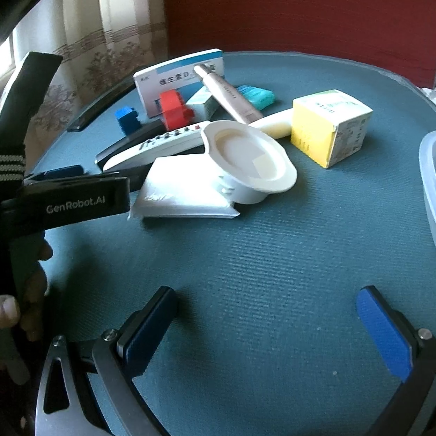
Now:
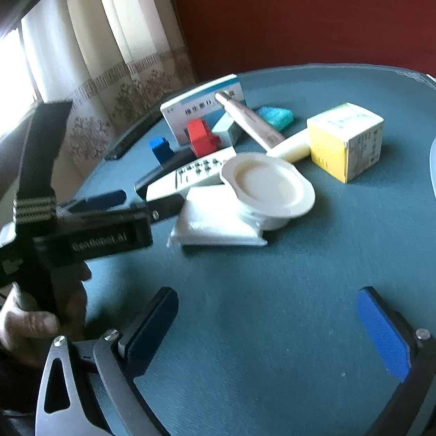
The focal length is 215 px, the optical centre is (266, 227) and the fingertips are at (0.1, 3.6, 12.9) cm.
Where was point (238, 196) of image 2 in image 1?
[218, 163]
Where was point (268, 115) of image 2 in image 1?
[248, 94]
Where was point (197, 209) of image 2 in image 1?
[165, 180]
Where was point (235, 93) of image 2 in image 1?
[216, 67]
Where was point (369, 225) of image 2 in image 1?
[351, 214]
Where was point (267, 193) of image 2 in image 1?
[248, 164]
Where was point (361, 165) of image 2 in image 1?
[344, 152]
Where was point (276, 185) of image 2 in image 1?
[257, 157]
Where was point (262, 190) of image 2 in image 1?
[243, 160]
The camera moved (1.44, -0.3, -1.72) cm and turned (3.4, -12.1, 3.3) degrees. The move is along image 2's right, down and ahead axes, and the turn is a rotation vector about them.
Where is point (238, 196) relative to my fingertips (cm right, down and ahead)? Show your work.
Same point in image 1: (218, 163)
Lens distortion: small
With the camera's turn undone = (218, 163) rotated by (-3.4, 12.1, -3.3) degrees = (261, 180)
Parallax in x = 261 - 238 = 23 px
Pixels from centre = 261 - 266 = -5 px
Depth = (focal length * move right - pixels from centre * move ahead) / parallax = (215 * 1.44 - (-5) * (-1.72)) / 23 = (309.6 - 8.6) / 23 = 301 / 23 = 13.1 cm
Right of the camera = (x - centre x) * depth / focal length = (238 - 266) * 13.1 / 215 = -1.7 cm
Down from the camera = (y - centre y) * depth / focal length = (196 - 227) * 13.1 / 215 = -1.9 cm
Offset = (right, down, depth) - fingertips = (-1.7, -1.9, 13.1) - (0.1, 3.6, 12.9) = (-1.8, -5.5, 0.2) cm
Between the fingers? no
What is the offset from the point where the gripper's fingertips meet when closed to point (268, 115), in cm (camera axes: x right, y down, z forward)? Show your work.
Same point in image 1: (248, 94)
Lens distortion: too large to triangulate
Estimated depth: about 23.7 cm
Right of the camera: about 0.2 cm
Down from the camera: about -13.6 cm
Offset = (right, down, depth) - fingertips = (0.2, -13.6, 23.7) - (0.1, 3.6, 12.9) = (0.1, -17.2, 10.8) cm
Between the fingers? no
